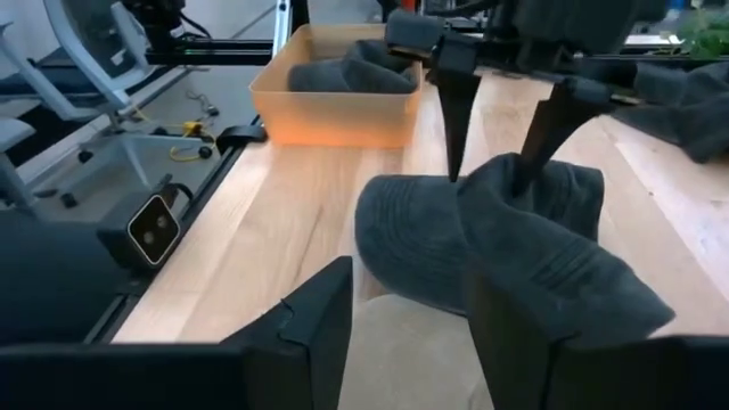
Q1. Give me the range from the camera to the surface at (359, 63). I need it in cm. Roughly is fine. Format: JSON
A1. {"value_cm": 46}

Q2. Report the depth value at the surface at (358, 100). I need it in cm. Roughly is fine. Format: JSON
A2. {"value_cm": 38}

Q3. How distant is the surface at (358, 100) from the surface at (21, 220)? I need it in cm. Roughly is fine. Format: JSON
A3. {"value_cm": 64}

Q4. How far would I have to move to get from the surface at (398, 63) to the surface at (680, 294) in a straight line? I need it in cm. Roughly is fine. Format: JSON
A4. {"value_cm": 39}

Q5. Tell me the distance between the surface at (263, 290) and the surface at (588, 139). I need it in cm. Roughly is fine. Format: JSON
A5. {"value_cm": 39}

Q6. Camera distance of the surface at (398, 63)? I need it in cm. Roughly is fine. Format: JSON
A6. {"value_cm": 49}

